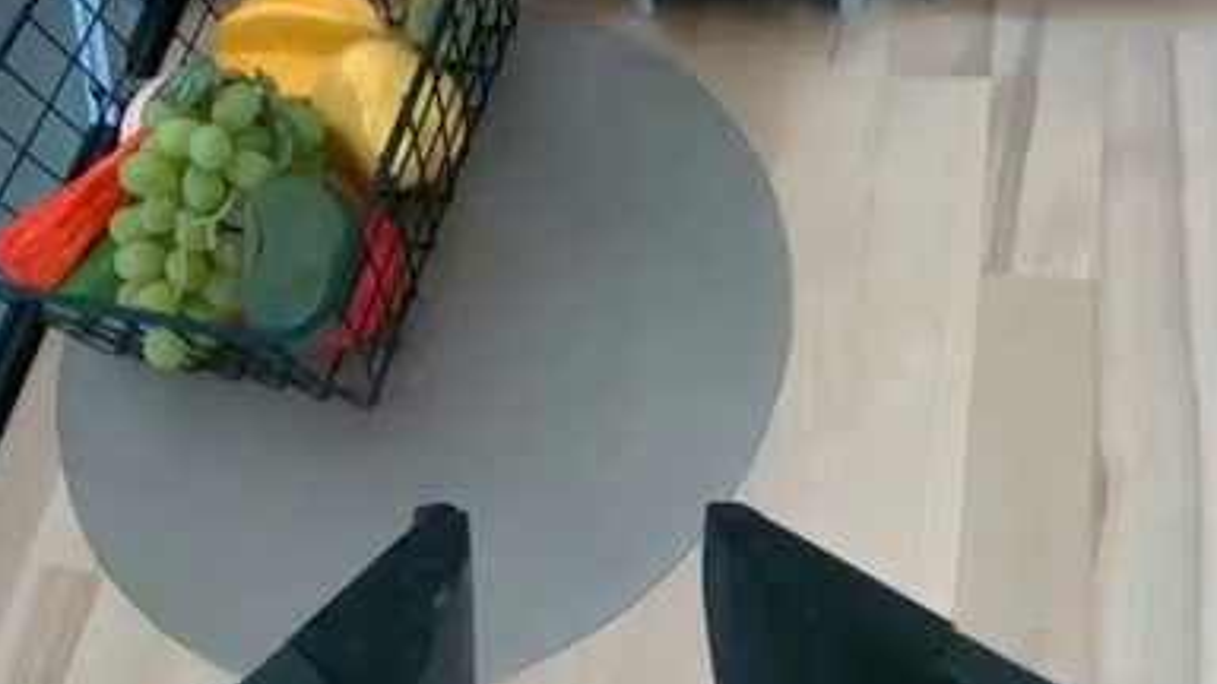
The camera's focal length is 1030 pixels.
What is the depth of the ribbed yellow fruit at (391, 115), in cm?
49.2
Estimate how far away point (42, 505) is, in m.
0.52
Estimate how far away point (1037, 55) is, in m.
0.48
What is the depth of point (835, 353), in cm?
45.1
